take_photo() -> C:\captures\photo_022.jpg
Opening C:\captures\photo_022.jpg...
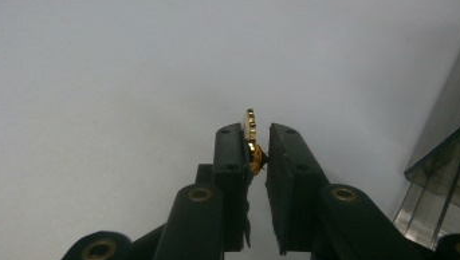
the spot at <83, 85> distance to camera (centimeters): 19
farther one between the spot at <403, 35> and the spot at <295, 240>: spot at <403, 35>
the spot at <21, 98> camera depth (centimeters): 19
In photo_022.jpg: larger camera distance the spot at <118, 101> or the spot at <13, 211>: spot at <118, 101>
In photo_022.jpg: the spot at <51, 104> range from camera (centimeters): 18
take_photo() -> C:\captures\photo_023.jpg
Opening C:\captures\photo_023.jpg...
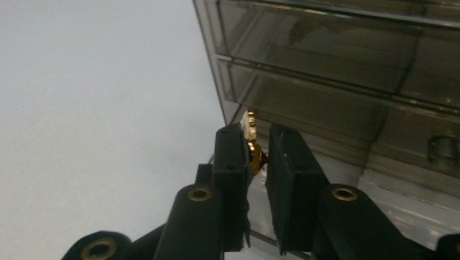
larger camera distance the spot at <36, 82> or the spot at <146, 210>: spot at <36, 82>
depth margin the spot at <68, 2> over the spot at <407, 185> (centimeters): 18
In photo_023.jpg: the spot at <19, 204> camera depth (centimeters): 19
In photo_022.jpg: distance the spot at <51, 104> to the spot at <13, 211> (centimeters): 7
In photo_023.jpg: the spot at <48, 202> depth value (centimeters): 19
